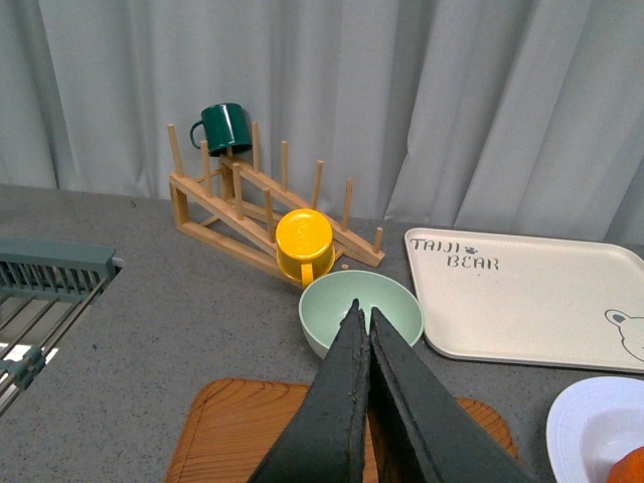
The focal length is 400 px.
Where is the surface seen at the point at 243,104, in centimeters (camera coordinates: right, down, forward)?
(-12.5, -23.0, 64.1)

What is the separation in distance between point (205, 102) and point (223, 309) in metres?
0.343

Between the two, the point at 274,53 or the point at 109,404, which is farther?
the point at 274,53

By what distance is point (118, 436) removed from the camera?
36.2 centimetres

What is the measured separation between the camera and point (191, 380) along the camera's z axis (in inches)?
16.45

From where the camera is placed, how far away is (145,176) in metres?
0.735

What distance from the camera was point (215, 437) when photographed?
1.170 feet

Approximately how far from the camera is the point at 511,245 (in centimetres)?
69.4

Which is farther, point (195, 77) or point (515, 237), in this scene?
point (515, 237)

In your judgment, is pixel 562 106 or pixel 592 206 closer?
pixel 562 106

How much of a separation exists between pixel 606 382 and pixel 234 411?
14.95 inches

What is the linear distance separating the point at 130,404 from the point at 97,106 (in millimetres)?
494

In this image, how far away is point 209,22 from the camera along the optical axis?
58.0 centimetres

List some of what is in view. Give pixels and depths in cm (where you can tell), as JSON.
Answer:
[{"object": "orange", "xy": [631, 469]}, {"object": "wooden board", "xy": [243, 428], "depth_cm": 36.5}]

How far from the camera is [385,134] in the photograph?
639 mm

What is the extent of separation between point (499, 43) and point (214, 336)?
0.558 metres

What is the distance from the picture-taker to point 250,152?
0.669m

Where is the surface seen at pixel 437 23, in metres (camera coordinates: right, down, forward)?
(0.156, -0.302, 0.537)
